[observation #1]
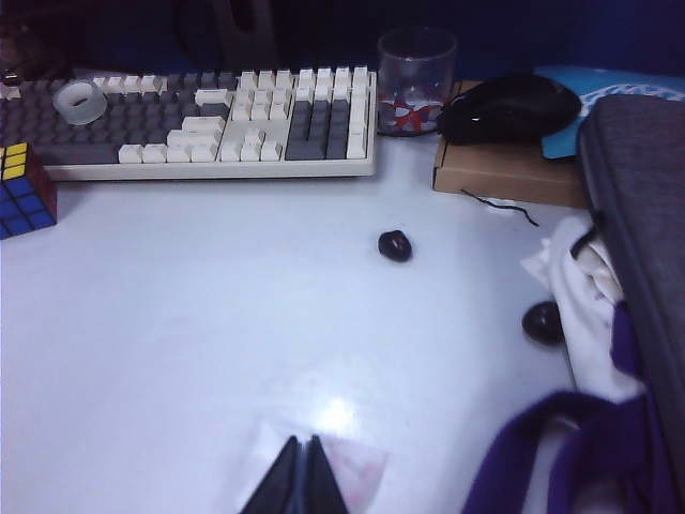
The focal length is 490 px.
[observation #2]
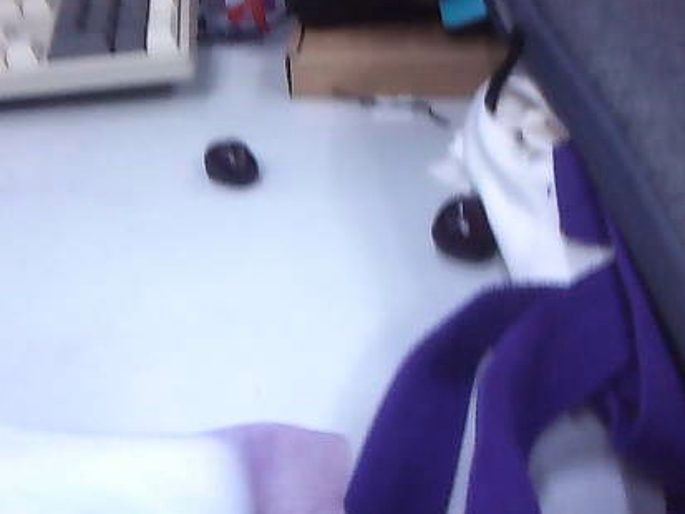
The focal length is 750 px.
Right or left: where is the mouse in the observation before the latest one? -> right
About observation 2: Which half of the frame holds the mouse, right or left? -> left
